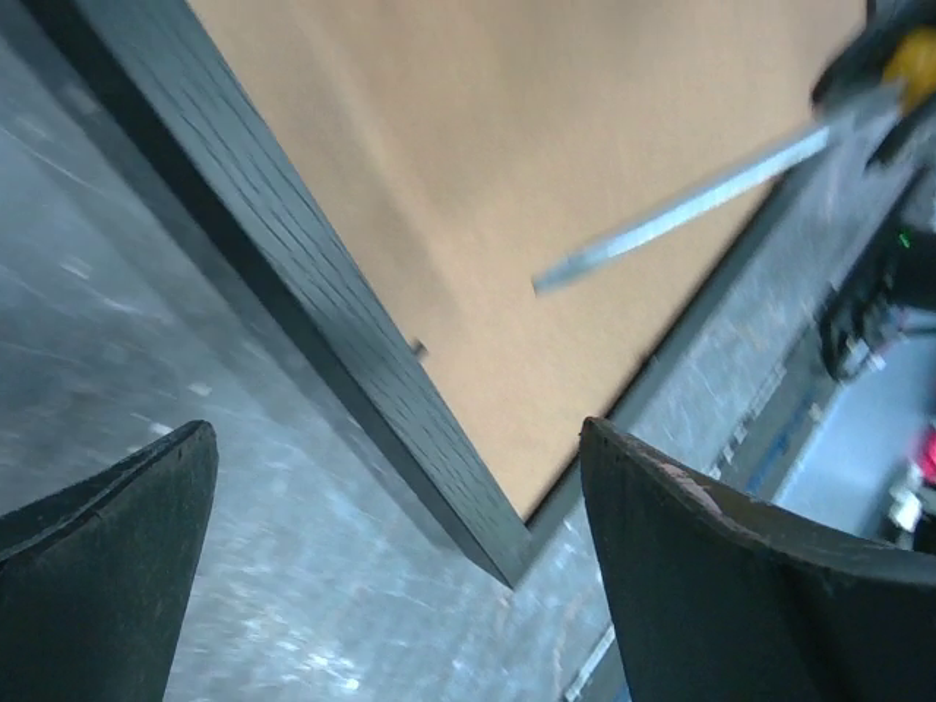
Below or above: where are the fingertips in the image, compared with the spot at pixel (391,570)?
In the image, the fingertips are above the spot at pixel (391,570).

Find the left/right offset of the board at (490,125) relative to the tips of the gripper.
Relative to the jaws, the side-to-side position of the board is 2.7 cm right.

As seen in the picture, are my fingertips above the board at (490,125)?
No.

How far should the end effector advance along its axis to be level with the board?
The forward offset of the board from the gripper's fingertips along the tool axis is 8.3 cm.

